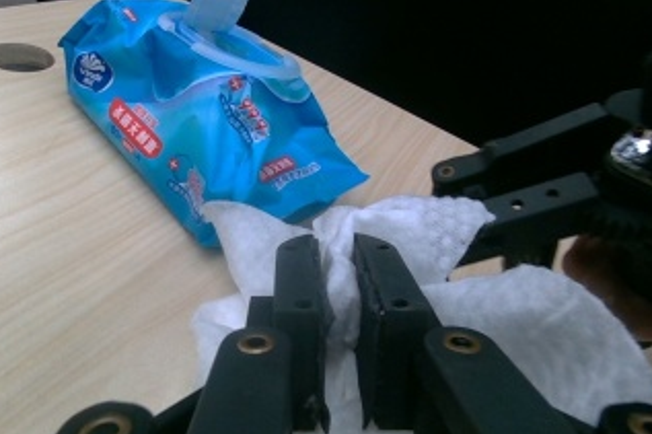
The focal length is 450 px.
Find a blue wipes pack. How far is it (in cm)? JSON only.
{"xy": [204, 112], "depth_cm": 24.1}
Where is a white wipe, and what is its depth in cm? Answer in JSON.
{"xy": [389, 231], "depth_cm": 12.1}
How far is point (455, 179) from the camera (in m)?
0.15
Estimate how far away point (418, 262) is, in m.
0.12
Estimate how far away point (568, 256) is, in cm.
17.4
